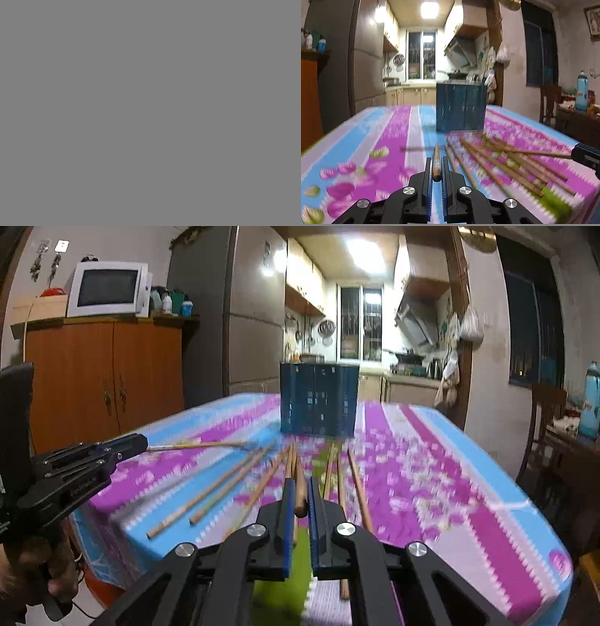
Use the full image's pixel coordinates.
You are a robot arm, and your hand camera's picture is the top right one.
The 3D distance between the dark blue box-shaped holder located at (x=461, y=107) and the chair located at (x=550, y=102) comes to 198 centimetres.
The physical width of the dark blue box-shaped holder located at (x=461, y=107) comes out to 14 centimetres.
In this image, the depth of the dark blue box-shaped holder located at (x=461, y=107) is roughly 40 centimetres.
